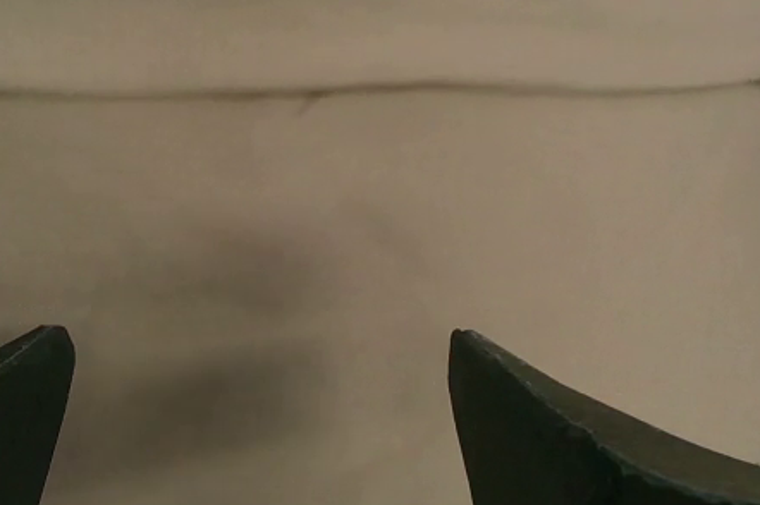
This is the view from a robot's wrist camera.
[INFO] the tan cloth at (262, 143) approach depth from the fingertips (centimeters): 6.3
